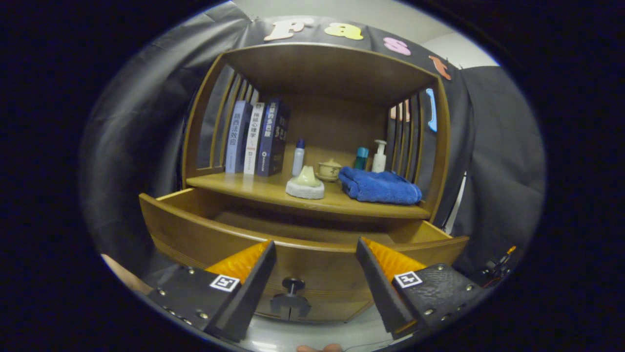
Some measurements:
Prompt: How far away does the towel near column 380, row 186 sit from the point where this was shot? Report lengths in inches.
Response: around 11.9in

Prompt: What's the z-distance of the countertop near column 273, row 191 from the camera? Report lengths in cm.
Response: around 29.6cm

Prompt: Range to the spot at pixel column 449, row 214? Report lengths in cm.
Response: around 73.3cm

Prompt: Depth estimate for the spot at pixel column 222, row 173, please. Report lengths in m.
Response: around 0.388m

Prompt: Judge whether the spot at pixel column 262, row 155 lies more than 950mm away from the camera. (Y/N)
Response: N

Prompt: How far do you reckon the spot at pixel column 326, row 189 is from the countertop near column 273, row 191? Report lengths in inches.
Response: around 5.6in

